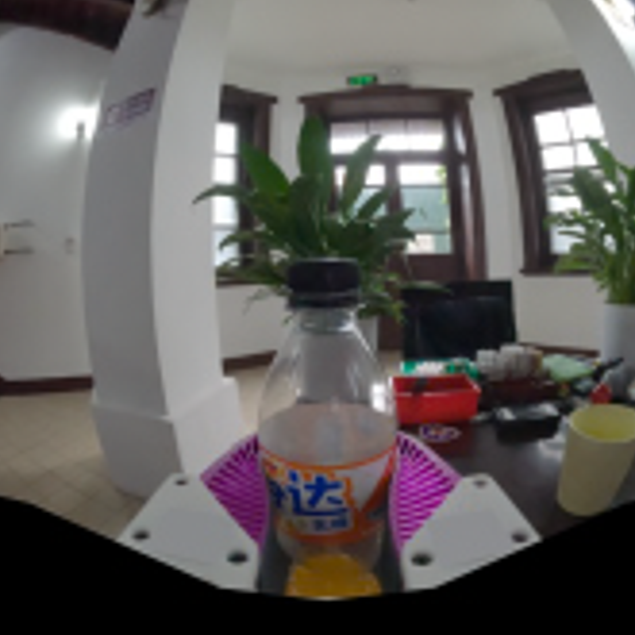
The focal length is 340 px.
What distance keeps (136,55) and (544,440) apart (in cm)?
186.1

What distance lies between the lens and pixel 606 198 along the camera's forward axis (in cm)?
50.0

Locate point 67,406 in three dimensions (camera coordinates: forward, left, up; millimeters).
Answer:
(2143, 2097, -783)

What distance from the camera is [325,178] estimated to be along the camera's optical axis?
0.600 meters

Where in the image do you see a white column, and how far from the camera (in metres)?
[159, 194], 1.077 metres

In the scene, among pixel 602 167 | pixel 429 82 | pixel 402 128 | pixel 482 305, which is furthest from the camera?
pixel 402 128

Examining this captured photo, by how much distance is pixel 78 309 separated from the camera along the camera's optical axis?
96.35 inches

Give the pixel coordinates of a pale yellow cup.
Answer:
(602,456)

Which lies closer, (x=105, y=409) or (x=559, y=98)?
(x=105, y=409)

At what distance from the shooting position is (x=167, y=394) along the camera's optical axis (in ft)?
3.824

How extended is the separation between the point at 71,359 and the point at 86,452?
1302mm

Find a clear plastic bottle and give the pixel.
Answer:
(329,444)

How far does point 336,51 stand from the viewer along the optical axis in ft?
8.888

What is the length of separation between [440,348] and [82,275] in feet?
4.705

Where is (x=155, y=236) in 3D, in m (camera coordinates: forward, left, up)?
(1.082, 0.582, 0.280)

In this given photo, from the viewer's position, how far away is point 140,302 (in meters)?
1.110

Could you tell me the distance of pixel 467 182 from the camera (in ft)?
10.347

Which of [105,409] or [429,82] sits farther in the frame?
[429,82]

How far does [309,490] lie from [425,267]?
3.879 m

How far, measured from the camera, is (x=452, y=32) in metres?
2.142
